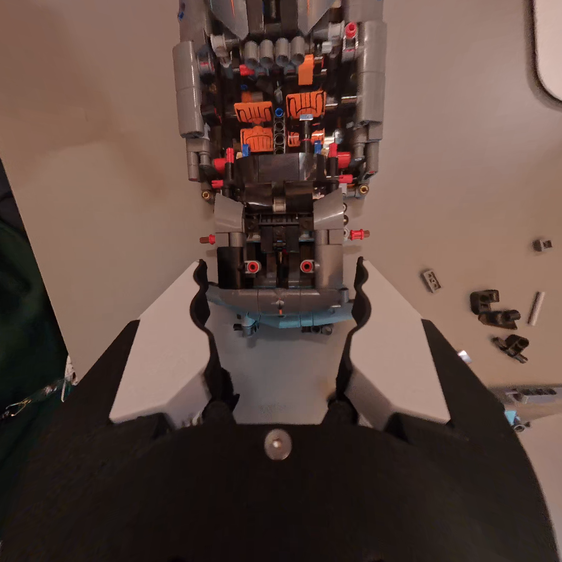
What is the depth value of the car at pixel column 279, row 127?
14.8 centimeters
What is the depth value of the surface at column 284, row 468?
4.6 centimeters
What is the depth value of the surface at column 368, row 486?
4.4 centimeters
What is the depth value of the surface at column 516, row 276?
16.6 centimeters
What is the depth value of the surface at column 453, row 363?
7.1 centimeters
